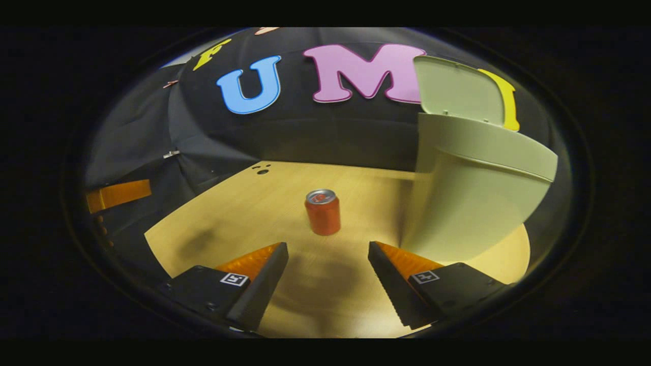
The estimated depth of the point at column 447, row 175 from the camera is 5 inches.
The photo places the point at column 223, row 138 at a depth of 22 inches.
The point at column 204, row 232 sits 13 inches from the camera.
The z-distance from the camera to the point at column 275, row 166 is 26 inches.
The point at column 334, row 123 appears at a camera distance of 18 inches.
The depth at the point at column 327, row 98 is 15 inches.
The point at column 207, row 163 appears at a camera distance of 26 inches.
